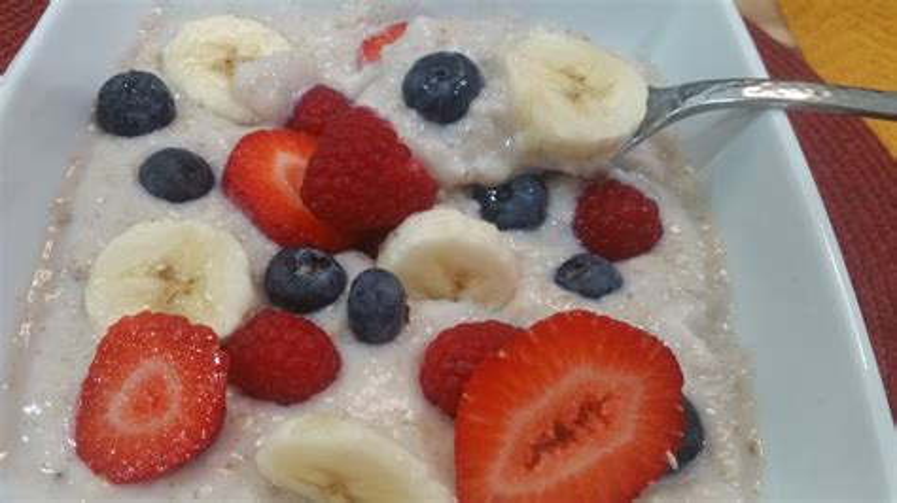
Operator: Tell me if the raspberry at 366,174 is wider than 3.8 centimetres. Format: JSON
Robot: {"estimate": false}
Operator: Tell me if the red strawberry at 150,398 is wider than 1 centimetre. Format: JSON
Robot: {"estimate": true}
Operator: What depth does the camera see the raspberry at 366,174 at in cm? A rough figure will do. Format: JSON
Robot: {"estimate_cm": 31}
